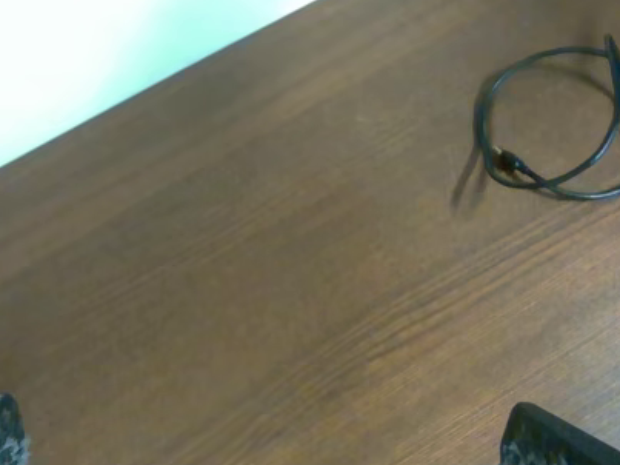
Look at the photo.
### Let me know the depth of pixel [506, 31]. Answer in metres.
0.582 m

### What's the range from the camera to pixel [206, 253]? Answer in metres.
0.474 m

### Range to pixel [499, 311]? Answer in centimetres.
42.2 cm

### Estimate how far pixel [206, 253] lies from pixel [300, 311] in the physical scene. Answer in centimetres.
11.0 cm

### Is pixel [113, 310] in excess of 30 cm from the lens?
Yes

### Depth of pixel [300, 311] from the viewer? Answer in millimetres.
437 mm

